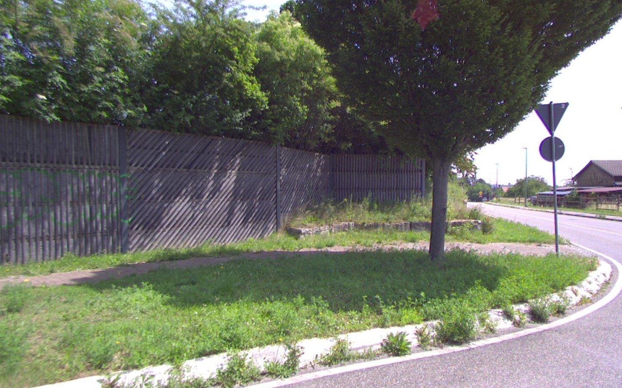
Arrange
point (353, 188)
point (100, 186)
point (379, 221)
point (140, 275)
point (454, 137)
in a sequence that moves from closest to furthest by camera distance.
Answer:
point (140, 275) < point (454, 137) < point (100, 186) < point (379, 221) < point (353, 188)

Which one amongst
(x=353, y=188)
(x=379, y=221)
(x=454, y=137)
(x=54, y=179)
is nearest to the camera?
(x=454, y=137)

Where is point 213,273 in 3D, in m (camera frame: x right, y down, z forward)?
(-1.54, 1.22, 6.68)

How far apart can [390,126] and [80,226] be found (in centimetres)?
741

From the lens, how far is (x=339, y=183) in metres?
17.3

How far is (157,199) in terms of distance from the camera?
10656mm

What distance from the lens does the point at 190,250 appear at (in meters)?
10.3

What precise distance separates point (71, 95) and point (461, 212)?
44.2ft

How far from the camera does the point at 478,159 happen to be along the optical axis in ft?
110

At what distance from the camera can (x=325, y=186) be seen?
54.9 feet

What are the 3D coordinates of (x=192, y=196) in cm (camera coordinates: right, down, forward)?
(-318, 8, 1140)

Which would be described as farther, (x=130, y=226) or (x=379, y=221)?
(x=379, y=221)

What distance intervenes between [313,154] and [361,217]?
9.43 ft

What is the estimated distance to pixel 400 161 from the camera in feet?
57.3

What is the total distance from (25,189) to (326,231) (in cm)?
833

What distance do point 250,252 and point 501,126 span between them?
21.1ft

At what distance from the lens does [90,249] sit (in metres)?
9.52

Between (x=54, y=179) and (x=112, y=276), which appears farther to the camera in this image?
(x=54, y=179)

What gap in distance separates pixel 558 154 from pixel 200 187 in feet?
29.8

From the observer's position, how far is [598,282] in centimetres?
728

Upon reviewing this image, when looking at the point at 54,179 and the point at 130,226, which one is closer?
the point at 54,179

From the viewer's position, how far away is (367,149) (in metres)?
17.3

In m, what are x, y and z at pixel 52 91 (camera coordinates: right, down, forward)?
(-5.41, -2.05, 9.00)
